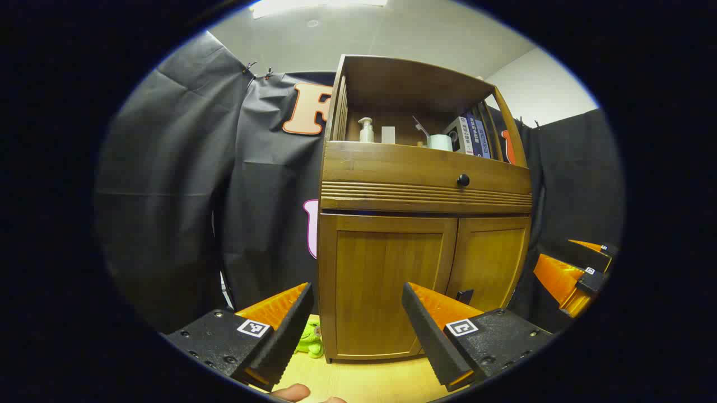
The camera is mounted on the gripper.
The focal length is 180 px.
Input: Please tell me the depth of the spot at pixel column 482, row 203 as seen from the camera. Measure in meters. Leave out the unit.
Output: 0.316
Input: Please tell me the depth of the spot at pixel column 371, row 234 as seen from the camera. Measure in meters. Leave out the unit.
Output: 0.312
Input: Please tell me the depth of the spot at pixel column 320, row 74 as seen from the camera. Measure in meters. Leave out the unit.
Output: 0.689
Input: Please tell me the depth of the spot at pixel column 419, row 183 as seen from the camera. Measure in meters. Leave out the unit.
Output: 0.316
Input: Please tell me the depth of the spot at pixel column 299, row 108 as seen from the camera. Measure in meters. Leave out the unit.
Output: 0.658
